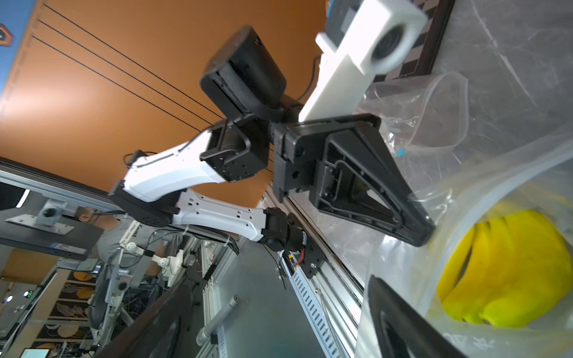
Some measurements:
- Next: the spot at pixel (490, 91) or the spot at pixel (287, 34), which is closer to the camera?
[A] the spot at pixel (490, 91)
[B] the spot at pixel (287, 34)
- [A] the spot at pixel (490, 91)
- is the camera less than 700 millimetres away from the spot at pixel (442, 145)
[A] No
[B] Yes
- [B] Yes
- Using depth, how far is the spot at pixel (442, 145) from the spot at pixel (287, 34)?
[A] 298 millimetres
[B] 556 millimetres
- [B] 556 millimetres
